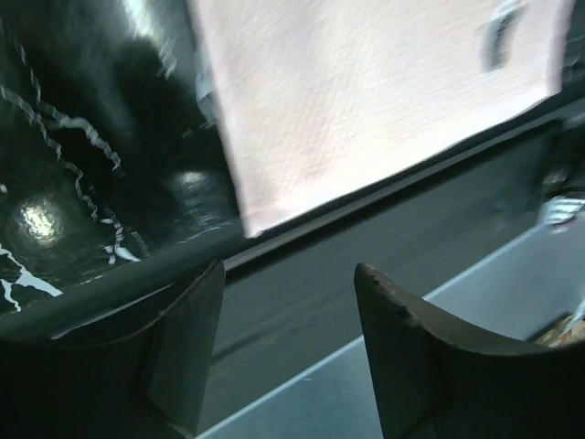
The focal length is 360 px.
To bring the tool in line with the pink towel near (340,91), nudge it right.
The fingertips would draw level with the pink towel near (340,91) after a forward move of 8.8 centimeters.
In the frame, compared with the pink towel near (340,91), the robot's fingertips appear lower.
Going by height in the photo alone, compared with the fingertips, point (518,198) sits higher.
